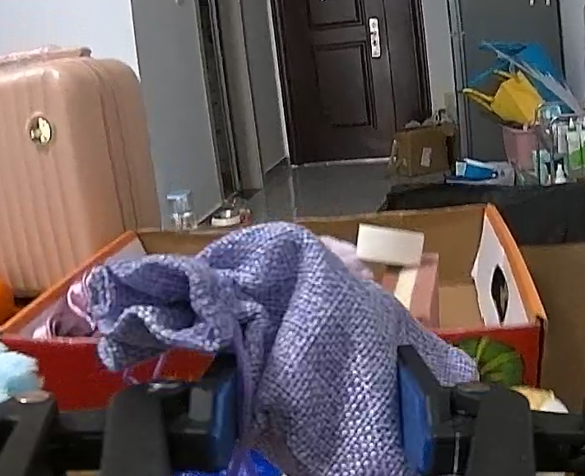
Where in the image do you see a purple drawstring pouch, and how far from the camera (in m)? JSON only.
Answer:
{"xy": [311, 337], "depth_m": 0.127}

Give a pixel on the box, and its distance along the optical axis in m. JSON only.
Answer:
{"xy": [517, 329], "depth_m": 0.295}

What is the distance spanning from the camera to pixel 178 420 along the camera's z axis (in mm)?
95

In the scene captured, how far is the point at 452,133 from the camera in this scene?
4181mm

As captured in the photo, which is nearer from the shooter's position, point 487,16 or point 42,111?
point 42,111

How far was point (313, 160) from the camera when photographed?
5079 millimetres

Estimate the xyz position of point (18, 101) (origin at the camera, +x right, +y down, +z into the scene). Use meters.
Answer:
(-0.260, -0.126, 0.529)

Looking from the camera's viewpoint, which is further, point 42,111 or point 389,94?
point 389,94

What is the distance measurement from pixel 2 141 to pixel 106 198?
0.121 m

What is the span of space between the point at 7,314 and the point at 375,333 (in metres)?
0.514

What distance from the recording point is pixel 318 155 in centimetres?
506.1

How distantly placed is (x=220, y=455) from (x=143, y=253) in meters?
0.490

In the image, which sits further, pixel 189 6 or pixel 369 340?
pixel 189 6

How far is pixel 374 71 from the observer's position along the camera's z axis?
471.8cm

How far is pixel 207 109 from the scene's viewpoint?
3641 millimetres

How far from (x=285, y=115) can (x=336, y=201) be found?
4.672 feet

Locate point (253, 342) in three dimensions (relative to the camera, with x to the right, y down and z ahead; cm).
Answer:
(-0.8, 2.2, 12.7)

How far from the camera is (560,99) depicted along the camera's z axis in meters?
2.158

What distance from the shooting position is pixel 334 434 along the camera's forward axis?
0.124m
